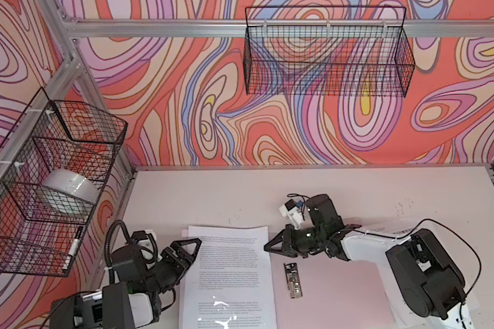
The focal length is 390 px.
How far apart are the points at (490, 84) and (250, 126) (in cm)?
68.7
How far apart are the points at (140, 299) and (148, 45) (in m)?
0.633
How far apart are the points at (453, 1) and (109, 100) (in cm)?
92.0
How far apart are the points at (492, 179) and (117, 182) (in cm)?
118.9
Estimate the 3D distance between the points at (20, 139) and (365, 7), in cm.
79.8
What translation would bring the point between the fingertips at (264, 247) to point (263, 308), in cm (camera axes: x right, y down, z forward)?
0.7, 13.2, -10.6
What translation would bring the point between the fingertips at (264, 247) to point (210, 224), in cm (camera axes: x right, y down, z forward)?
-15.5, -5.8, 6.2
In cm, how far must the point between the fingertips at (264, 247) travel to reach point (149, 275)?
30.4
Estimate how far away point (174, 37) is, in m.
0.966
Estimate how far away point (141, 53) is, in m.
0.985
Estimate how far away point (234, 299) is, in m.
0.914
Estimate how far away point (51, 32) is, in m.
0.893
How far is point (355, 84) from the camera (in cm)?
107.1
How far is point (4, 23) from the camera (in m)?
0.756
